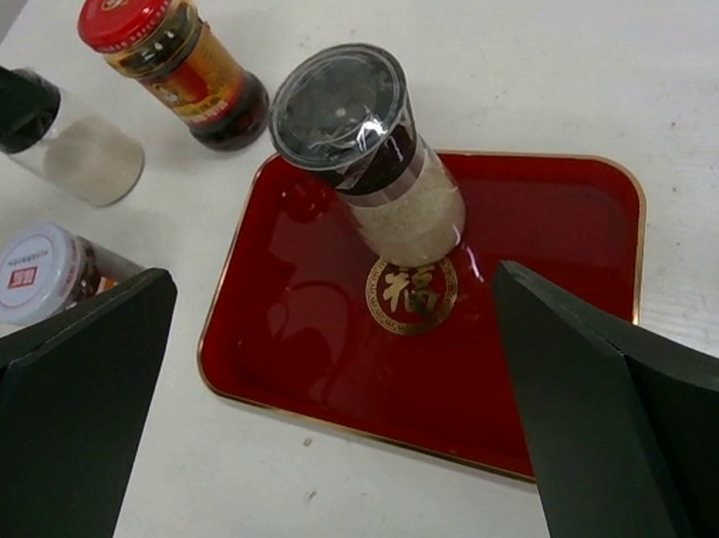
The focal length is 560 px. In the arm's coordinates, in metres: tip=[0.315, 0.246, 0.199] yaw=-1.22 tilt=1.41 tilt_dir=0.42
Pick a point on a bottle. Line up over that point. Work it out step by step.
Bottle: at (68, 144)
Spot straight below the gripper: (470, 396)
Error right in the picture ≈ -0.252 m
Error up in the picture ≈ 0.182 m
Picture right, in the arm's axes = (cos(yaw), sin(yaw)) = (cos(-1.22), sin(-1.22)) = (0.344, -0.939)
Picture up, in the arm's axes = (-sin(yaw), cos(yaw)) = (0.939, 0.344)
Move = error right · picture right + error up · picture up = -0.252 · (0.344, -0.939) + 0.182 · (0.939, 0.344) = (0.084, 0.299) m
New position = tip + move = (0.315, 0.246) + (0.084, 0.299) = (0.399, 0.545) m
Length of the move = √(0.084² + 0.299²) = 0.311 m
Lined up before the move (within 0.02 m)? 0.311 ≥ 0.02, so no
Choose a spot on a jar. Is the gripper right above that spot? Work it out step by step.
Jar: at (141, 22)
Spot straight below the gripper: (470, 396)
Error right in the picture ≈ -0.135 m
Error up in the picture ≈ 0.190 m
Picture right, in the arm's axes = (cos(yaw), sin(yaw)) = (cos(-1.22), sin(-1.22)) = (0.344, -0.939)
Picture up, in the arm's axes = (-sin(yaw), cos(yaw)) = (0.939, 0.344)
Move = error right · picture right + error up · picture up = -0.135 · (0.344, -0.939) + 0.190 · (0.939, 0.344) = (0.132, 0.192) m
New position = tip + move = (0.315, 0.246) + (0.132, 0.192) = (0.447, 0.438) m
Length of the move = √(0.132² + 0.192²) = 0.233 m
Lined up (within 0.02 m)? 0.233 ≥ 0.02, so no
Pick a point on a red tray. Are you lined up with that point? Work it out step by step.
Red tray: at (311, 334)
Spot straight below the gripper: (470, 396)
Error right in the picture ≈ -0.091 m
Error up in the picture ≈ 0.043 m
Picture right, in the arm's axes = (cos(yaw), sin(yaw)) = (cos(-1.22), sin(-1.22)) = (0.344, -0.939)
Picture up, in the arm's axes = (-sin(yaw), cos(yaw)) = (0.939, 0.344)
Move = error right · picture right + error up · picture up = -0.091 · (0.344, -0.939) + 0.043 · (0.939, 0.344) = (0.009, 0.100) m
New position = tip + move = (0.315, 0.246) + (0.009, 0.100) = (0.324, 0.346) m
Length of the move = √(0.009² + 0.100²) = 0.100 m
Lined up (within 0.02 m)? 0.100 ≥ 0.02, so no
